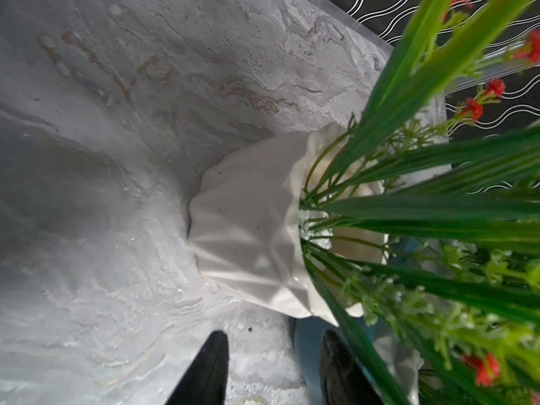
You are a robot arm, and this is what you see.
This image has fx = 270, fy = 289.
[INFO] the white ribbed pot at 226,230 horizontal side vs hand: left
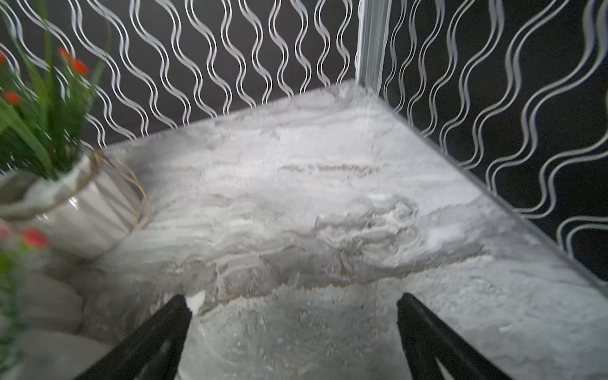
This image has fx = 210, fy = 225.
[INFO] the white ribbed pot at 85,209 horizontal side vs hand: left
